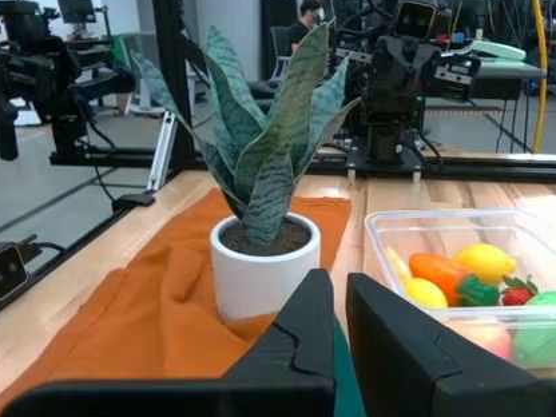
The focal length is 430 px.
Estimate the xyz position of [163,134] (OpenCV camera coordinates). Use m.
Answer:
(-0.192, -0.125, 0.744)

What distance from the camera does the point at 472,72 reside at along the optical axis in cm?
53.6

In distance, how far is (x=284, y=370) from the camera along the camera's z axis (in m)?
0.060

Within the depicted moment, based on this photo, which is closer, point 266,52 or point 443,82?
point 443,82

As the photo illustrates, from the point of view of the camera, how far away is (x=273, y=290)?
345 millimetres

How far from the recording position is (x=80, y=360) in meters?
0.333

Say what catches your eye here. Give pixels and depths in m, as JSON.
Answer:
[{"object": "carrot", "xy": [440, 273], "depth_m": 0.374}]

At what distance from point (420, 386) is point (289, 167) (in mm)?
258

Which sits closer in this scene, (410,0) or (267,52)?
(410,0)

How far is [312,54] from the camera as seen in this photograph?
248 millimetres

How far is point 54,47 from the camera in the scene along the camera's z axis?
0.688 m

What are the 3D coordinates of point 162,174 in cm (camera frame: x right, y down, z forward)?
(-18.9, -5.6, 72.4)

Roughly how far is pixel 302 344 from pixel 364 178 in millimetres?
682

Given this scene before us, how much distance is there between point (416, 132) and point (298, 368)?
2.506 ft

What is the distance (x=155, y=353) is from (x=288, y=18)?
5.016 metres

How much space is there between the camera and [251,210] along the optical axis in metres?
0.335

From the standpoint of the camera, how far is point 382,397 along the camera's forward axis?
75mm

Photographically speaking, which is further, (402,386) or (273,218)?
(273,218)
